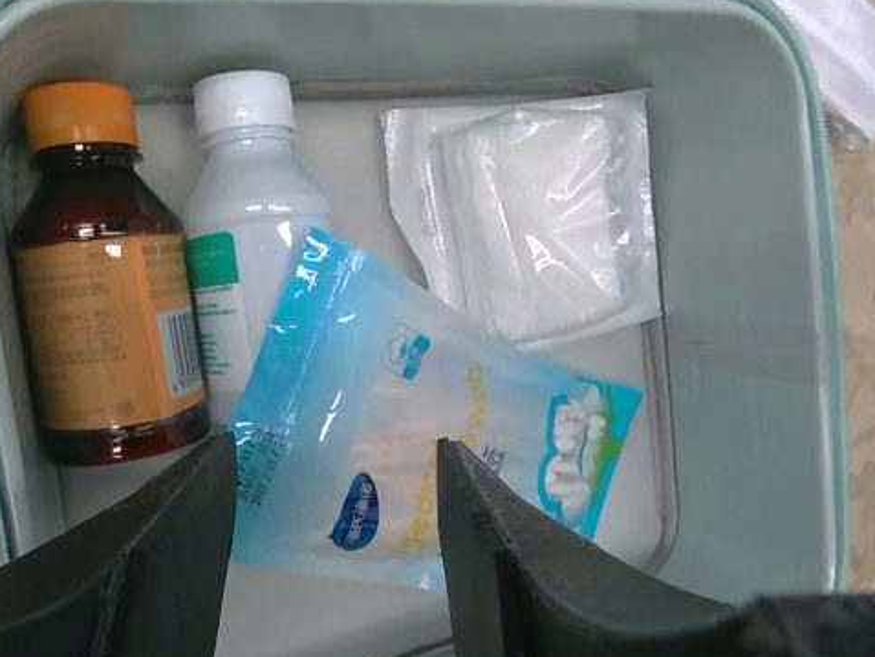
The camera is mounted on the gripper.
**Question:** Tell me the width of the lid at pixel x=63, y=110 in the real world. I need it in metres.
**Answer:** Probably around 0.015 m.

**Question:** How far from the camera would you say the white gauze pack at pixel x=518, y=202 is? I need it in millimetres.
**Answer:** It's about 254 mm away.

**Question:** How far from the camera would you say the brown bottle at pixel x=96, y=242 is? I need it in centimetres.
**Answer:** It's roughly 18.0 cm from the lens.

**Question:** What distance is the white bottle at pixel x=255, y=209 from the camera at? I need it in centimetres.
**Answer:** It's about 19.6 cm away.

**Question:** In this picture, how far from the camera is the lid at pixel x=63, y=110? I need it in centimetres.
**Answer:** It's roughly 18.3 cm from the lens.

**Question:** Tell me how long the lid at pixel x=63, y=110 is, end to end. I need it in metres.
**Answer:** around 0.027 m

